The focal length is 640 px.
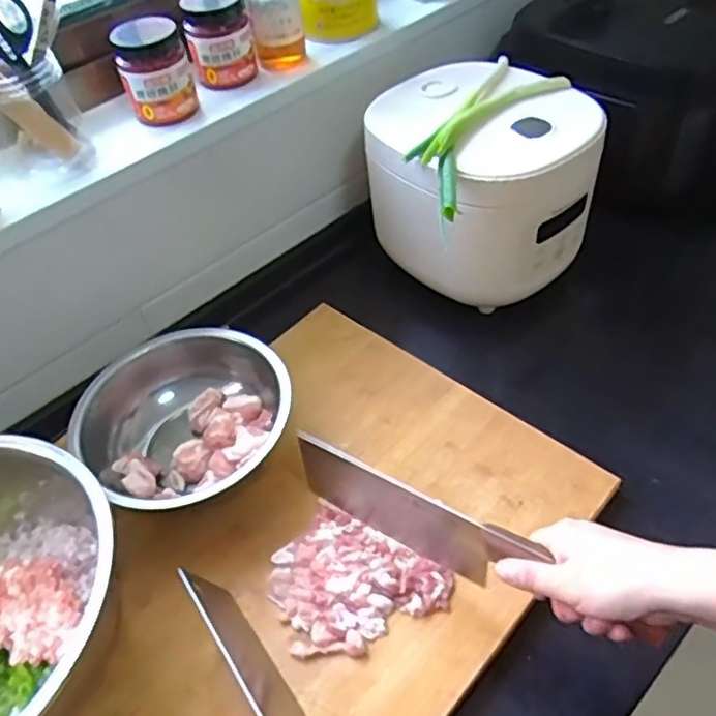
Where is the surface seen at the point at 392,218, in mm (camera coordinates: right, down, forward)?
(40, -160, 732)

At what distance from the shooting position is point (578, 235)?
69.7 centimetres

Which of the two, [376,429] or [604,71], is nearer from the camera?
[376,429]

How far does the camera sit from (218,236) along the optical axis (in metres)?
0.767

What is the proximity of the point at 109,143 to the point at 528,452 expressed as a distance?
0.514m

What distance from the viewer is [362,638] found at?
499 mm

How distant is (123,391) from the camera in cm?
60.3

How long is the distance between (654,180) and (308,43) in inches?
17.95

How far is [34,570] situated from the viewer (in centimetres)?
50.7

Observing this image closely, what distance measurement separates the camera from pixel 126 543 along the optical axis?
0.564 metres

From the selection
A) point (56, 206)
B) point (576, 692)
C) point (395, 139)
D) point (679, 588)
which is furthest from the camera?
point (395, 139)

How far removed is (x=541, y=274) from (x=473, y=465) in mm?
236

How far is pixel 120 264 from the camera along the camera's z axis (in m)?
0.676

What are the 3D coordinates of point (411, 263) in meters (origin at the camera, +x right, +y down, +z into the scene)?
(0.063, -0.111, 0.750)

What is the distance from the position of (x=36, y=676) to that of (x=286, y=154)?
576 millimetres

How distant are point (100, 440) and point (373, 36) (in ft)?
1.773

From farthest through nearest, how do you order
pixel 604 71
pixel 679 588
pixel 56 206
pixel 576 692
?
pixel 604 71 > pixel 56 206 > pixel 576 692 > pixel 679 588

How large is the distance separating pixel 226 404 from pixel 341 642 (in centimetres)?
26.6

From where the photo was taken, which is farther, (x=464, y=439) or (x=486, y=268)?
(x=486, y=268)

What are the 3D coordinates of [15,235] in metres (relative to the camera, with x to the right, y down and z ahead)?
(-0.315, -0.113, 0.586)

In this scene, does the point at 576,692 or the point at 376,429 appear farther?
the point at 376,429

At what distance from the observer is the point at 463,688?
47.5 centimetres

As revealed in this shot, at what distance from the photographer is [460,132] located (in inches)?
24.91
